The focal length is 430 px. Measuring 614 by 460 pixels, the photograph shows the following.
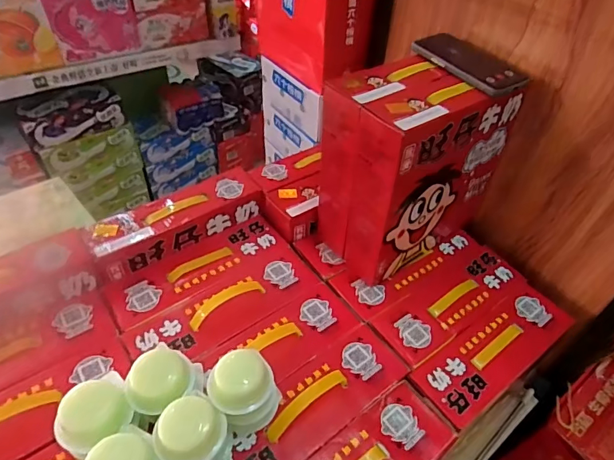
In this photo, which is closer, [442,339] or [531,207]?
[442,339]

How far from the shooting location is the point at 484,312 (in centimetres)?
62.3

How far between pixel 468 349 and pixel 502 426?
0.23 m

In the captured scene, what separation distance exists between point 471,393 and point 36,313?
22.77 inches

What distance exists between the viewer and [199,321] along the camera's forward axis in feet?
1.98

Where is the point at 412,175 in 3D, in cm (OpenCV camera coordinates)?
(13.2, -6.7, 52.4)

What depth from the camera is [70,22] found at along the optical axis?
1.51 meters

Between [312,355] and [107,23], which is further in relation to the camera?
[107,23]

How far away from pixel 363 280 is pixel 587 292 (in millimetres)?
352

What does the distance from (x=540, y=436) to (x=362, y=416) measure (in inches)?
20.79

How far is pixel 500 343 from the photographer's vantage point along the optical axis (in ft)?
1.93

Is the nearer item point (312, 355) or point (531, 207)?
point (312, 355)

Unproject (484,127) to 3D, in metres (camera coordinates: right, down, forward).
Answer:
(0.244, -0.141, 0.571)

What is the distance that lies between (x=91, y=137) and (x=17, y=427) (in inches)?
58.22

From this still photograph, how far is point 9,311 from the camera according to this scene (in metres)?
0.59

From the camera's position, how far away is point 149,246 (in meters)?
0.66

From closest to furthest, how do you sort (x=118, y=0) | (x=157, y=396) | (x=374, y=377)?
(x=157, y=396) < (x=374, y=377) < (x=118, y=0)

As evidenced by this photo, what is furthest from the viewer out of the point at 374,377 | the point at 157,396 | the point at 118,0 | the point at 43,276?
the point at 118,0

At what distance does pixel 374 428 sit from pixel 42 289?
471 mm

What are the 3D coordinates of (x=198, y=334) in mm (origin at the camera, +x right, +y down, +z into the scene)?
(-144, 141, 591)

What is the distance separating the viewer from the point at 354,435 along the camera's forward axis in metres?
0.50

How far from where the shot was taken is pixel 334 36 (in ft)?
2.47

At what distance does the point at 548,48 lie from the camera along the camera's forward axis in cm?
54.1
